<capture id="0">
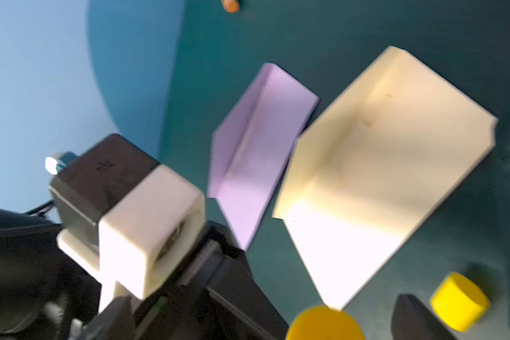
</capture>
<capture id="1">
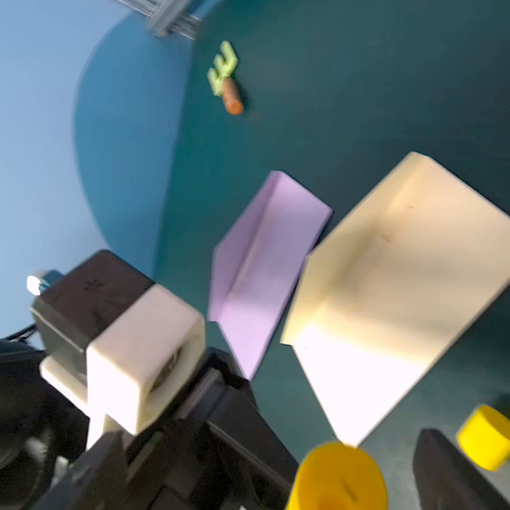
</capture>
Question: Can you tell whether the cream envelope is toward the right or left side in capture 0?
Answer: Right.

